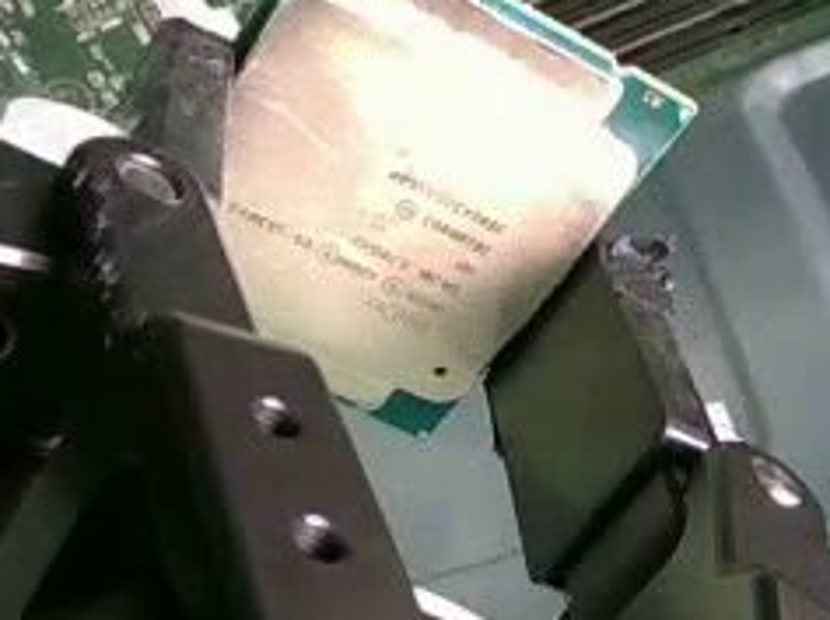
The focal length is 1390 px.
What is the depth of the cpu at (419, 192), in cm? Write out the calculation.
Actual span ≈ 4.3 cm
Opposite edges: (231, 81), (566, 279)
Apparent span = sqrt((566 - 231)^2 + (279 - 81)^2) = 389 px
Distance = focal length * actual span / apparent span = 1390 * 4.3 / 389 = 15.4 cm
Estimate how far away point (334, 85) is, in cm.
13.9
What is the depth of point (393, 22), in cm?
13.6
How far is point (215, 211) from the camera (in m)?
0.11
